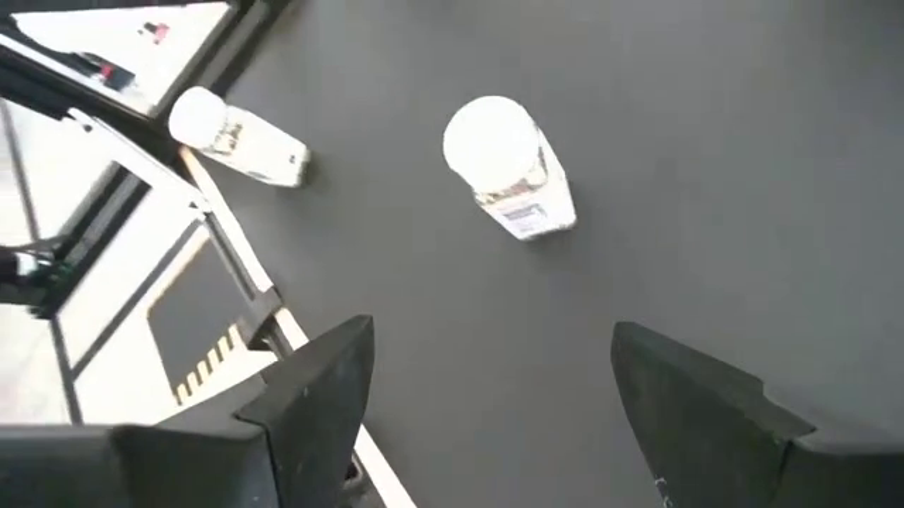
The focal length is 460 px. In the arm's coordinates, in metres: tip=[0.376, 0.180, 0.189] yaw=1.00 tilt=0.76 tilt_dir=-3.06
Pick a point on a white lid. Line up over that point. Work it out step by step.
White lid: pixel (490, 143)
Spot straight below the gripper: (633, 350)
Offset right in the picture ≈ -0.042 m
Offset up in the picture ≈ 0.098 m
Picture right, in the arm's axes = (cos(yaw), sin(yaw)) = (cos(1.00), sin(1.00)) = (0.540, 0.841)
Picture up, in the arm's axes = (-sin(yaw), cos(yaw)) = (-0.841, 0.540)
Move = offset right * picture right + offset up * picture up = -0.042 * (0.540, 0.841) + 0.098 * (-0.841, 0.540) = (-0.105, 0.018) m
Target = tip + move = (0.376, 0.180) + (-0.105, 0.018) = (0.271, 0.198) m
Length of the move = sqrt((-0.105)^2 + 0.018^2) = 0.107 m
Lined up before the move (within 0.02 m)? 0.107 >= 0.02, so no
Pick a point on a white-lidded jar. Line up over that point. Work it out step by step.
White-lidded jar: pixel (221, 129)
Spot straight below the gripper: (633, 350)
Offset right in the picture ≈ -0.274 m
Offset up in the picture ≈ 0.168 m
Picture right, in the arm's axes = (cos(yaw), sin(yaw)) = (cos(1.00), sin(1.00)) = (0.540, 0.841)
Picture up, in the arm's axes = (-sin(yaw), cos(yaw)) = (-0.841, 0.540)
Move = offset right * picture right + offset up * picture up = -0.274 * (0.540, 0.841) + 0.168 * (-0.841, 0.540) = (-0.289, -0.140) m
Target = tip + move = (0.376, 0.180) + (-0.289, -0.140) = (0.087, 0.040) m
Length of the move = sqrt((-0.289)^2 + (-0.140)^2) = 0.321 m
Lined up before the move (within 0.02 m)? 0.321 >= 0.02, so no
